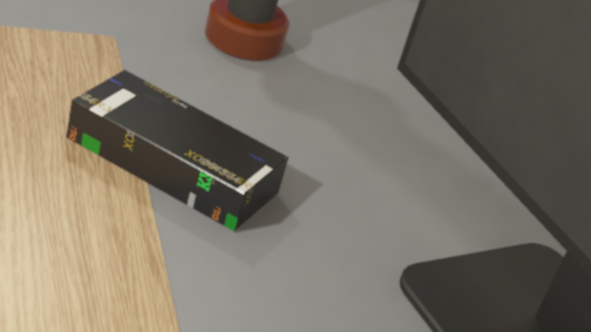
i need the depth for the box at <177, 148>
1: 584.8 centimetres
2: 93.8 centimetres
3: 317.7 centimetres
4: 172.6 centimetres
2: 93.8 centimetres
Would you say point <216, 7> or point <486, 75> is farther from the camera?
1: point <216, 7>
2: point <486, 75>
1: point <216, 7>
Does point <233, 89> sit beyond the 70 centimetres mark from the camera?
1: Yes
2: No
1: Yes
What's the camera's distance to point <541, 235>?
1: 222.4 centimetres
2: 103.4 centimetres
2: 103.4 centimetres
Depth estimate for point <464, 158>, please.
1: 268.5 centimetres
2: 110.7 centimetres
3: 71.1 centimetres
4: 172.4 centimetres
2: 110.7 centimetres
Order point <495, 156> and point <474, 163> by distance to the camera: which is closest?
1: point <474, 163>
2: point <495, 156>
2: point <495, 156>
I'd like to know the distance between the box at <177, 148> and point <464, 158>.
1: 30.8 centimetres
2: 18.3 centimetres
1: 30.8 centimetres
